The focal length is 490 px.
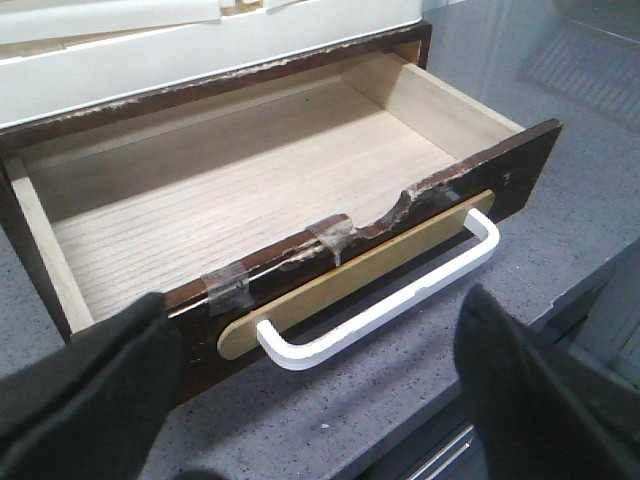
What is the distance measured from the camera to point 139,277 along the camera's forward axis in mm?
311

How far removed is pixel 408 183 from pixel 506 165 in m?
0.086

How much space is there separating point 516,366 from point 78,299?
0.207 metres

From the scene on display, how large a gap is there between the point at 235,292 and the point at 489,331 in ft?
0.487

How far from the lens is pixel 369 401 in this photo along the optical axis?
0.377 meters

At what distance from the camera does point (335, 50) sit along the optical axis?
0.363 metres

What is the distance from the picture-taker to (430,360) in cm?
40.4

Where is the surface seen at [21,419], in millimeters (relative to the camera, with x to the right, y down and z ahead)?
(-38, 26, 63)

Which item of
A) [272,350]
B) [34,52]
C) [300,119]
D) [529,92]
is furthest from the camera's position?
[529,92]

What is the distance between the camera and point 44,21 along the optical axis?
25.3cm

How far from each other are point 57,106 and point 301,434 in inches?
10.62

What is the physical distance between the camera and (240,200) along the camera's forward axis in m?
0.363

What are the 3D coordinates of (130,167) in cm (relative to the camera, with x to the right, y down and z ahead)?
(-15.0, -4.0, 38.9)

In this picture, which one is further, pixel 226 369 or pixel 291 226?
pixel 291 226

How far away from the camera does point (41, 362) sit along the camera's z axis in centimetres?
7.6

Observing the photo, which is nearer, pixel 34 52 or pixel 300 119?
pixel 34 52

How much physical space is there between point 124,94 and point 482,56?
2.304 ft

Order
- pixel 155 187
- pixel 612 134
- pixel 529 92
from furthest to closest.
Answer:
pixel 529 92
pixel 612 134
pixel 155 187

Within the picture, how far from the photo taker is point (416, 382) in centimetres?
38.9

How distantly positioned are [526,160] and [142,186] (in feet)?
0.903

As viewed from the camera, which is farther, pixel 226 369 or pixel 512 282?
pixel 512 282

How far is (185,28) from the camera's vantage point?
297mm

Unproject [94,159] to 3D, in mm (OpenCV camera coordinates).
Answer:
(-181, -47, 395)
